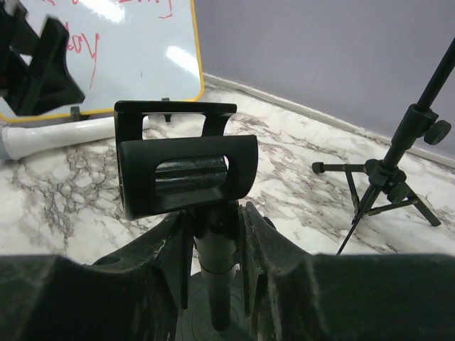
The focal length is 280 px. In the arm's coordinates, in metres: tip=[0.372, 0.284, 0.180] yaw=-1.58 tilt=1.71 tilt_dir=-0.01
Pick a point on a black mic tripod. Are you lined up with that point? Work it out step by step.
Black mic tripod: at (386, 177)
Spot straight below the gripper: (218, 209)
Gap right in the picture ≈ 0.167 m
Gap up in the picture ≈ 0.108 m
Picture right, in the arm's axes = (cos(yaw), sin(yaw)) = (cos(-1.58), sin(-1.58)) = (-0.009, -1.000)
Picture up, in the arm's axes = (-sin(yaw), cos(yaw)) = (1.000, -0.009)
Move = gap right × picture right + gap up × picture up = 0.167 × (-0.009, -1.000) + 0.108 × (1.000, -0.009) = (0.106, -0.168) m
Goal = tip + move = (0.372, 0.284) + (0.106, -0.168) = (0.478, 0.116) m
Distance to move = √(0.106² + (-0.168)²) = 0.199 m
Lined up (within 0.02 m)? 0.199 ≥ 0.02, so no
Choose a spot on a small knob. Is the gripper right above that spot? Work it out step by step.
Small knob: at (439, 129)
Spot straight below the gripper: (218, 209)
Gap right in the picture ≈ 0.179 m
Gap up in the picture ≈ 0.094 m
Picture right, in the arm's axes = (cos(yaw), sin(yaw)) = (cos(-1.58), sin(-1.58)) = (-0.009, -1.000)
Picture up, in the arm's axes = (-sin(yaw), cos(yaw)) = (1.000, -0.009)
Move = gap right × picture right + gap up × picture up = 0.179 × (-0.009, -1.000) + 0.094 × (1.000, -0.009) = (0.092, -0.180) m
Goal = tip + move = (0.372, 0.284) + (0.092, -0.180) = (0.464, 0.104) m
Distance to move = √(0.092² + (-0.180)²) = 0.202 m
Lined up (within 0.02 m)? 0.202 ≥ 0.02, so no
